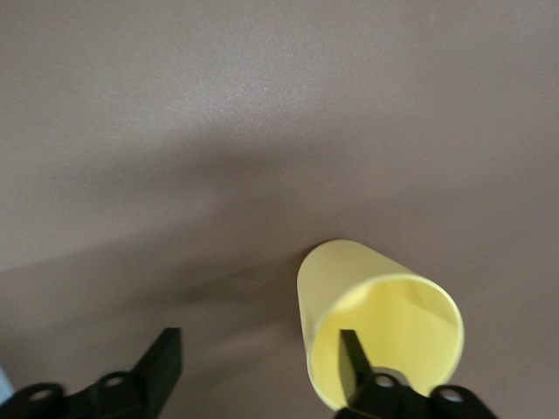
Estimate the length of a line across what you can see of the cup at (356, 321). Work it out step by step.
Actual size ≈ 7.5 cm
Endpoints: (302, 330), (455, 305)
Apparent size = sqrt((455 - 302)^2 + (330 - 305)^2) = 155 px
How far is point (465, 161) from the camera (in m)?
0.231
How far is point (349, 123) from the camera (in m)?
0.213
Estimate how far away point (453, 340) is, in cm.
16.8
